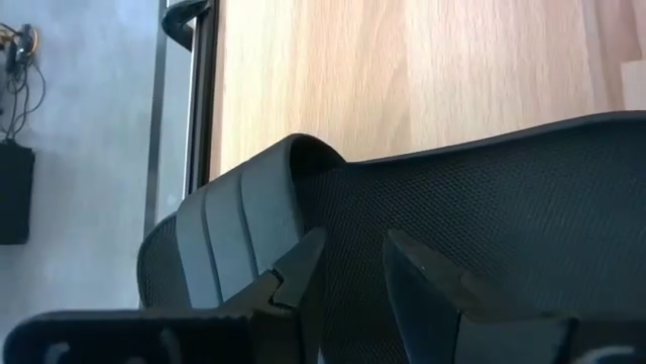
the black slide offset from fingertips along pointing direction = 23 millimeters
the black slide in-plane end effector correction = Right 67 millimeters / up 5 millimeters
